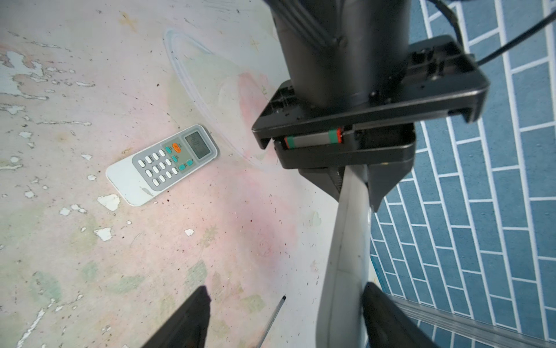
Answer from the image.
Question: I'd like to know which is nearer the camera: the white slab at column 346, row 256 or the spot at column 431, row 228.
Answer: The white slab at column 346, row 256 is nearer the lens.

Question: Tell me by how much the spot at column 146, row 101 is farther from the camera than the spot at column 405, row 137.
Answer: Something like 18.2 cm.

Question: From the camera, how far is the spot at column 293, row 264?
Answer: Estimated at 41.9 cm.

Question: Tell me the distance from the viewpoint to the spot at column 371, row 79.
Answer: Roughly 8.3 cm from the viewpoint.

